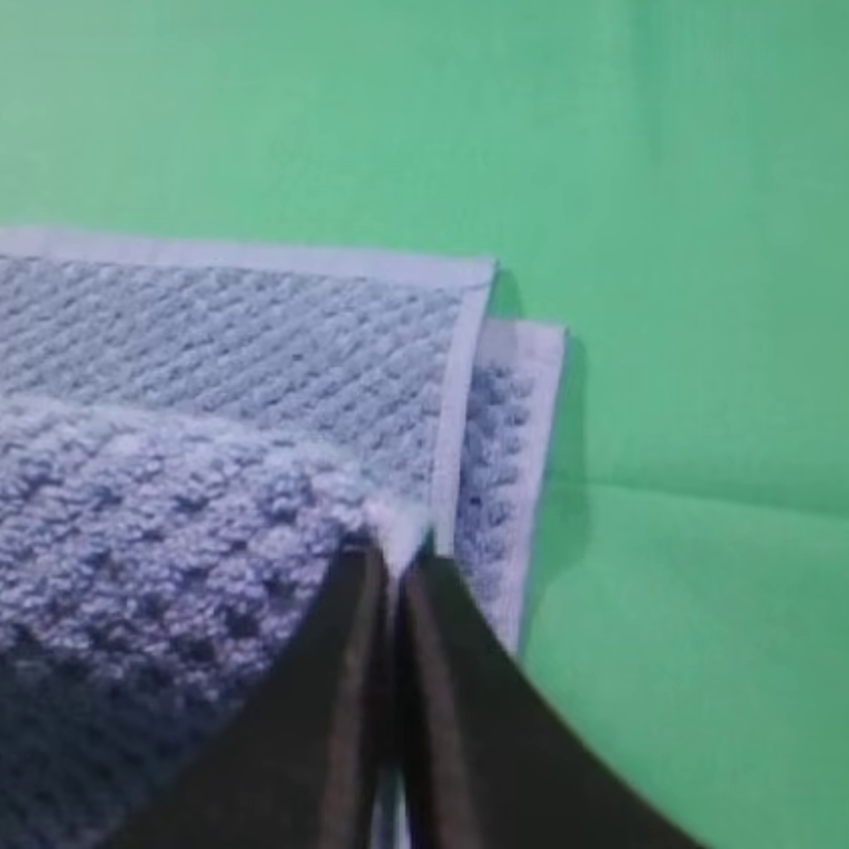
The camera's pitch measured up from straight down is 22°.
